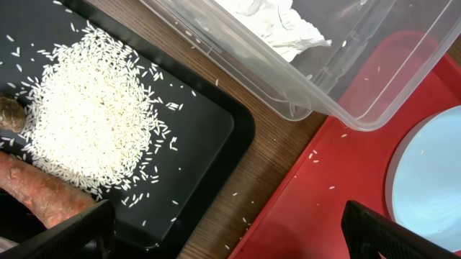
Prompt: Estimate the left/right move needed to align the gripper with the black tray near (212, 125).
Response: 1.8 cm left.

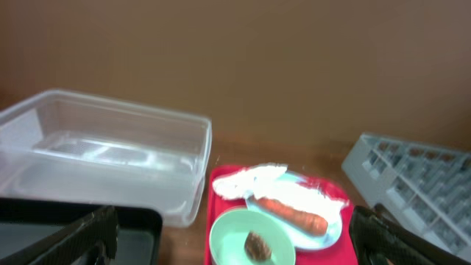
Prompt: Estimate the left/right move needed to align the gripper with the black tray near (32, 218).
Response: 27.8 cm left.

